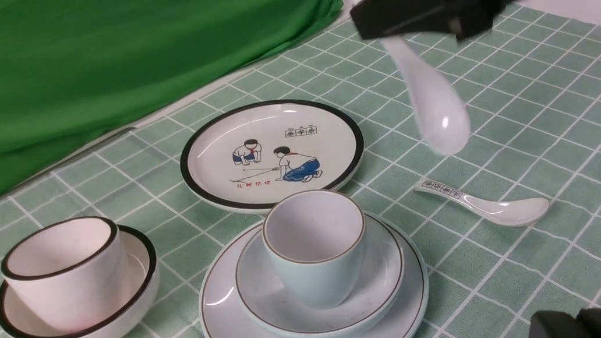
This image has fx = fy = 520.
Along the viewing direction, how far away is the cup near x=314, y=222, in cm?
Answer:
39.8
Could a parallel gripper set to 9.3 centimetres close around the cup near x=314, y=222? Write 1 for yes and 0 for no.
Answer:
1
